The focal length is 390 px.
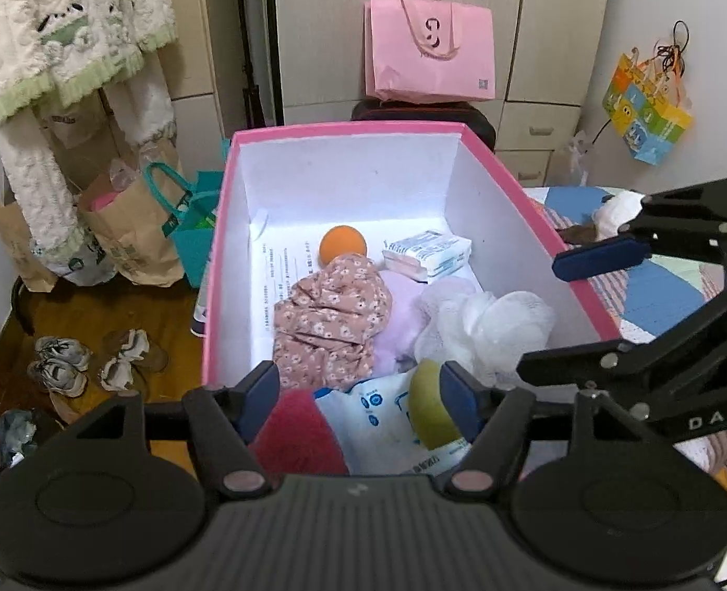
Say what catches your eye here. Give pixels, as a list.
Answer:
- pink box (227, 227)

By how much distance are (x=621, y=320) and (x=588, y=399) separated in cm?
30.1

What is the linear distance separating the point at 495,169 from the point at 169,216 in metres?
0.86

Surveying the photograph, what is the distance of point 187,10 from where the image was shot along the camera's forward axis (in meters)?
0.75

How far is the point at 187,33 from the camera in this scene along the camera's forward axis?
0.80 m

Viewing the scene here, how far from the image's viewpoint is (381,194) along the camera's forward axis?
0.36 m

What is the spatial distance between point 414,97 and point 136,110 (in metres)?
0.74

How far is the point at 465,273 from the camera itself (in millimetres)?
340

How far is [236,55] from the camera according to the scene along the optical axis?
0.99 m

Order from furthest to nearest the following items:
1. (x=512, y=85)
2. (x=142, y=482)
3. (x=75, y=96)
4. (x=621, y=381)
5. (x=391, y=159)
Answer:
(x=512, y=85)
(x=75, y=96)
(x=391, y=159)
(x=621, y=381)
(x=142, y=482)

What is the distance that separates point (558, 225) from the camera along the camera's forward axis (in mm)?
403

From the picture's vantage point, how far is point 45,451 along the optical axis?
5.3cm

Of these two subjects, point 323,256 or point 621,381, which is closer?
point 621,381

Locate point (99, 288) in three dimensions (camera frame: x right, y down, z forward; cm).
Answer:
(-92.6, -1.3, 114.1)

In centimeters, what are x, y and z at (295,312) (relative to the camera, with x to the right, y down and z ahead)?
(-4.4, 1.1, 24.8)

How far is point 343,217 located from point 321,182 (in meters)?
0.05

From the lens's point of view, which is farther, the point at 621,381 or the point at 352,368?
the point at 352,368

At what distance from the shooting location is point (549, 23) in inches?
33.48
